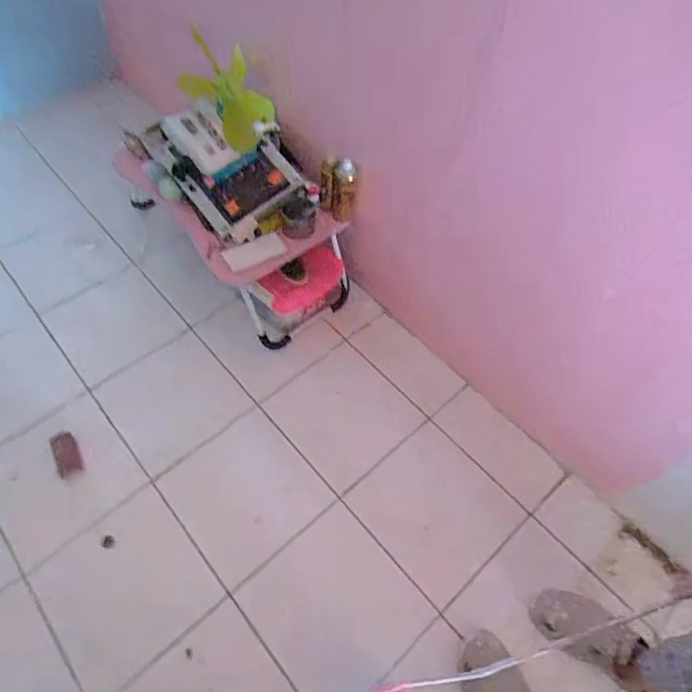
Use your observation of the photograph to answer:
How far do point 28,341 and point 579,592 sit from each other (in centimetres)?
147.6

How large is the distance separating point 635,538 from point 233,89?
1.37m

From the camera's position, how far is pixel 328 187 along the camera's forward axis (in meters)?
1.18

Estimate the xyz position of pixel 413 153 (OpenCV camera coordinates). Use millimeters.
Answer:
(169, -493, 1285)

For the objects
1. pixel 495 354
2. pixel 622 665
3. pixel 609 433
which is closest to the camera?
pixel 622 665

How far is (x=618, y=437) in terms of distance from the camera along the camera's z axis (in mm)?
1110

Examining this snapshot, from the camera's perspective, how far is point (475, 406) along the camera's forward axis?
52.12 inches

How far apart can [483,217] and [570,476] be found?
2.222 ft

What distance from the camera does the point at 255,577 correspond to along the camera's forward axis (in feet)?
3.42

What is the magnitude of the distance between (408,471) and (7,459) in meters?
0.94

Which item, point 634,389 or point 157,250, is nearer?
point 634,389

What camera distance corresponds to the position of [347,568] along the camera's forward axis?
107.9 centimetres

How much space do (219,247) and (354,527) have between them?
0.71 metres

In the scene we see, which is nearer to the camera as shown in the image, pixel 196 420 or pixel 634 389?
pixel 634 389

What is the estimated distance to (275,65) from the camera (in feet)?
3.36

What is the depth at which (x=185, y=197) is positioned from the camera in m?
1.22

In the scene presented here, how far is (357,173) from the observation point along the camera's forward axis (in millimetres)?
1160

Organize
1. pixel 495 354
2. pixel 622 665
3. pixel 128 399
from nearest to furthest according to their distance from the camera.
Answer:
pixel 622 665 → pixel 128 399 → pixel 495 354

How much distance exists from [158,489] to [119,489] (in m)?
0.16

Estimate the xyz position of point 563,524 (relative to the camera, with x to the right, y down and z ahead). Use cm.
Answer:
(48.9, 40.3, 118.9)

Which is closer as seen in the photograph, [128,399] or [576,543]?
[576,543]

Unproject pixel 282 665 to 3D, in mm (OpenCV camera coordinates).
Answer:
(-126, 620, 977)

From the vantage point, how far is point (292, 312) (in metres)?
1.31
